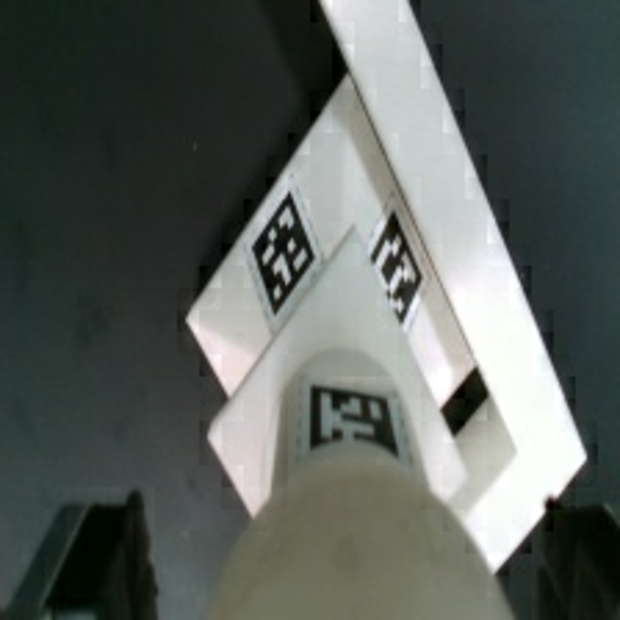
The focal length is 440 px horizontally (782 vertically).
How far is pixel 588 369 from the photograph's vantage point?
197 mm

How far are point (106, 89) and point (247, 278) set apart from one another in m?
0.07

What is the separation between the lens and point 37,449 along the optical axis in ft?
0.66

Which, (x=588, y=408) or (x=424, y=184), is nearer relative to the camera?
(x=424, y=184)

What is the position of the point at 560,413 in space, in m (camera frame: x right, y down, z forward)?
(0.093, 0.023, 0.167)

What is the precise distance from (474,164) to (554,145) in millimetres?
33

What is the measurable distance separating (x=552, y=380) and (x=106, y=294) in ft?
0.59

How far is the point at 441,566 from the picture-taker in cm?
6.2

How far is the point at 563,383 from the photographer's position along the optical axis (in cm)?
19.8

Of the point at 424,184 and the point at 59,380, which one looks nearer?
the point at 424,184

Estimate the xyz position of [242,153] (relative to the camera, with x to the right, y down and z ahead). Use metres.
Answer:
(-0.030, -0.035, 0.179)

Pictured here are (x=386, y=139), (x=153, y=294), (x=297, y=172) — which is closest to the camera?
(x=386, y=139)

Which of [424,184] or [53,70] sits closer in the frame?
[424,184]

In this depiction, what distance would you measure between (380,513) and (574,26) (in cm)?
16.2

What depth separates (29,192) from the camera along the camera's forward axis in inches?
7.15

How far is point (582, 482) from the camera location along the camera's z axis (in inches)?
8.16

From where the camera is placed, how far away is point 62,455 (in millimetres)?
202

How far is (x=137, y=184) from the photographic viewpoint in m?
0.18

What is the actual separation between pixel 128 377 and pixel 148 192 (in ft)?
0.16

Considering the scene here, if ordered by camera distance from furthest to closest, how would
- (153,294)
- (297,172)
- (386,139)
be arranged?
(153,294) > (297,172) > (386,139)

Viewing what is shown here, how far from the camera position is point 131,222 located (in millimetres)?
184

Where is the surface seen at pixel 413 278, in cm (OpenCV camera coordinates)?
(3.9, -0.6, 17.3)

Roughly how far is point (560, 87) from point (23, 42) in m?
0.21
